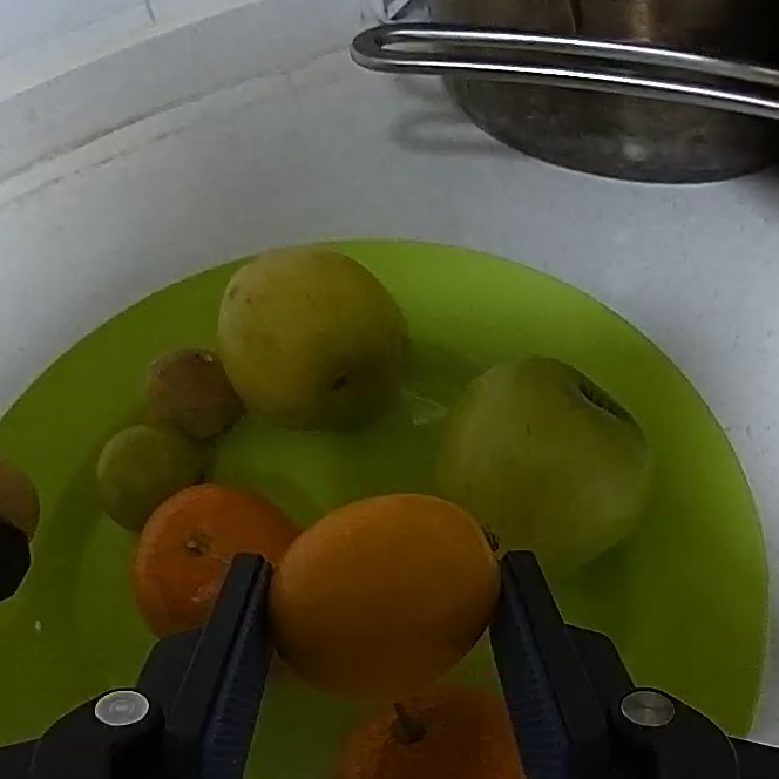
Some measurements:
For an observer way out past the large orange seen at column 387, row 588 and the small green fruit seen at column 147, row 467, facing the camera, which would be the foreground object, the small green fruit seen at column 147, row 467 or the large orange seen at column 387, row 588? the small green fruit
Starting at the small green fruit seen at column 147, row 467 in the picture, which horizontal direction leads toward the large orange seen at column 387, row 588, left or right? right
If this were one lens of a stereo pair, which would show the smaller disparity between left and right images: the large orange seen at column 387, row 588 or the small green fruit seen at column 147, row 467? the small green fruit
